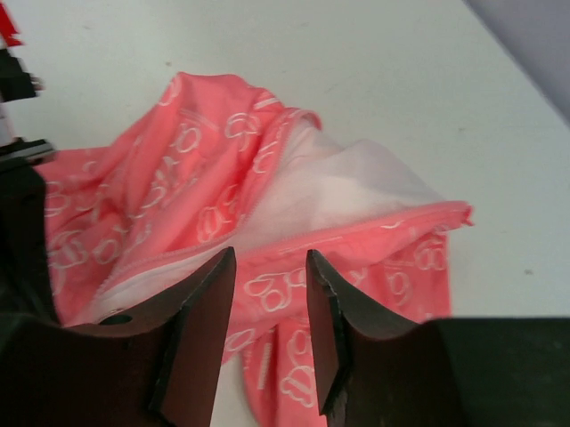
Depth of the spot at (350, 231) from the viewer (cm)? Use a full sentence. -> The distance between the camera and the spot at (350, 231) comes out to 29.6 centimetres.
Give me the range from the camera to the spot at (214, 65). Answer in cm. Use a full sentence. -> The distance from the camera to the spot at (214, 65) is 46.0 centimetres.
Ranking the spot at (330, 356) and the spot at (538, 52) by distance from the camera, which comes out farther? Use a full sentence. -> Ranking the spot at (330, 356) and the spot at (538, 52) by depth, the farther comes out as the spot at (538, 52).
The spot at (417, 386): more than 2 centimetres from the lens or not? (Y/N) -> Y
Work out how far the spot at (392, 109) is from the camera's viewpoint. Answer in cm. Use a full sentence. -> Along the camera's viewing axis, the spot at (392, 109) is 47.5 centimetres out.
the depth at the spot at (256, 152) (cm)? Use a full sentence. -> The range from the camera to the spot at (256, 152) is 33.2 centimetres.
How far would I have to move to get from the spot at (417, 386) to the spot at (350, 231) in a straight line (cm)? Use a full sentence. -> Between the spot at (417, 386) and the spot at (350, 231), the distance is 26.4 centimetres.
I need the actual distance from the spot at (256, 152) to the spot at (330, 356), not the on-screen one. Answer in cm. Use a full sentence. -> The spot at (256, 152) and the spot at (330, 356) are 27.6 centimetres apart.
